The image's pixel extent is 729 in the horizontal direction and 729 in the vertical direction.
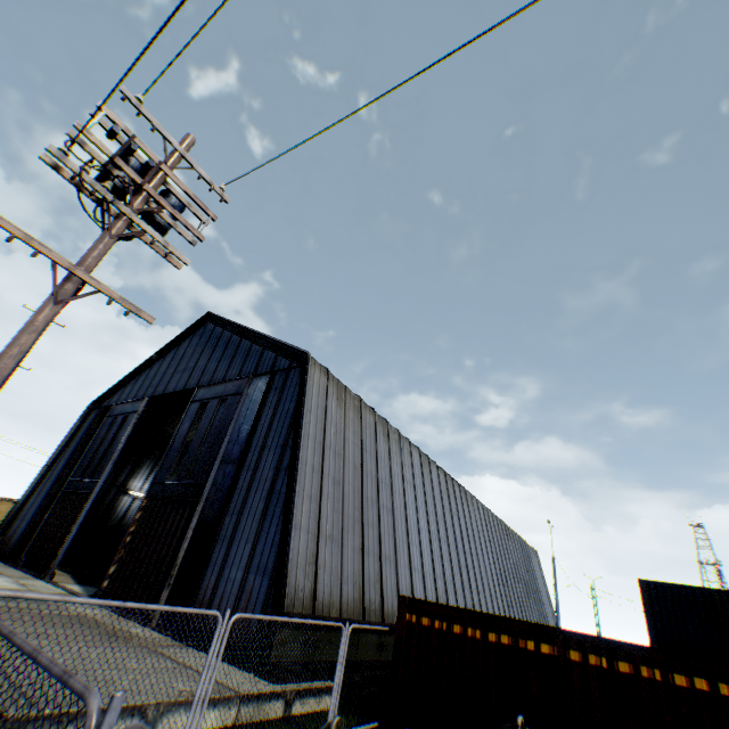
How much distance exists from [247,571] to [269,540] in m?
1.17

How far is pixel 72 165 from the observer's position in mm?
5395

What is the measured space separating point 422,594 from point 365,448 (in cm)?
759

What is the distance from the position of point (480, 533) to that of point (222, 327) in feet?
82.5

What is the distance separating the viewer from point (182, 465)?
1742 cm

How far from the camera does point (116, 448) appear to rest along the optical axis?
2236cm

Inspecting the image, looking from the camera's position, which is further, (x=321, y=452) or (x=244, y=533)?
(x=321, y=452)

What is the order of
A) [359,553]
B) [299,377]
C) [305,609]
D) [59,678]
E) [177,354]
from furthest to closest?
[177,354] > [299,377] > [359,553] > [305,609] > [59,678]

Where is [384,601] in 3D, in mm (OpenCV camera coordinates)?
(801, 9544, 14648)

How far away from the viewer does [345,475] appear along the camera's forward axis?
15.6 m

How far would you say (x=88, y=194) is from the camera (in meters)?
5.75

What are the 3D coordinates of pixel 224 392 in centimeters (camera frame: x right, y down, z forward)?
(-725, 145, 1894)

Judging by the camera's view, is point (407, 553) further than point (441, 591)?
No

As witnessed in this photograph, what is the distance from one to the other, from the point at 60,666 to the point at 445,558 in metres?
22.8

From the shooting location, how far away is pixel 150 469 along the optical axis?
106 feet

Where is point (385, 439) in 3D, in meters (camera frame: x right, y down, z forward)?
(1.17, 4.15, 20.28)

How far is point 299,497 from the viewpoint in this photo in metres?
12.7

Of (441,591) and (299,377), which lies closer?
(299,377)

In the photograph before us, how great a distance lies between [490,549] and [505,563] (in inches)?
163

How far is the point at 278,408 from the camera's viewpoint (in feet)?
52.7

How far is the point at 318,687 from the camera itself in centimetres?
1002

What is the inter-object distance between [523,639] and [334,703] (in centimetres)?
459

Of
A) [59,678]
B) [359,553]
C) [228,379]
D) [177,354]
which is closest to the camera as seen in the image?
[59,678]
